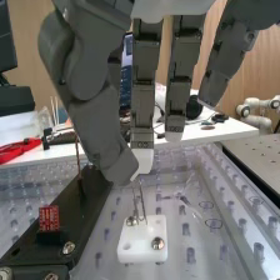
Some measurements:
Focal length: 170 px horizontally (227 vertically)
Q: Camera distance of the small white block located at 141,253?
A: Looks like 13.1 cm.
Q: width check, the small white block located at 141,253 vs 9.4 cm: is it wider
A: Nope.
